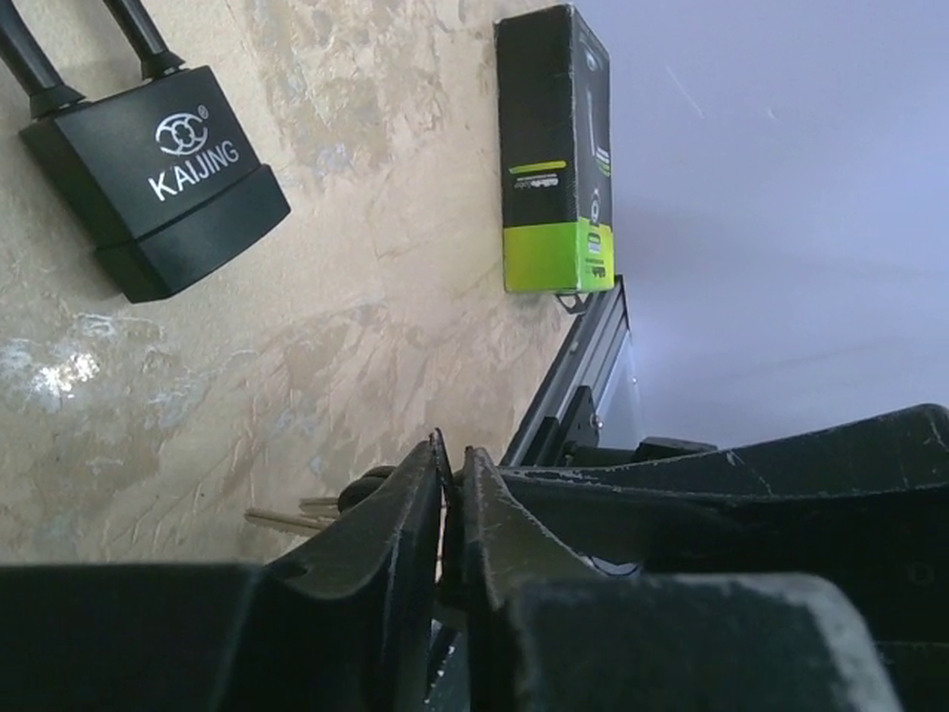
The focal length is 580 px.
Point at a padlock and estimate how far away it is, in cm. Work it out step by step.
Pixel: (153, 163)
Opposite edges: (46, 175), (209, 70)
Span in pixels = √((209 − 46)² + (175 − 70)²) = 194 px
Actual span ≈ 5.3 cm
Depth = focal length × actual span ÷ span in pixels = 580 × 5.3 ÷ 194 = 15.8 cm
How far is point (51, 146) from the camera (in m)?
0.135
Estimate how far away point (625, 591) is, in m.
0.034
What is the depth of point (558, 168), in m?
0.378
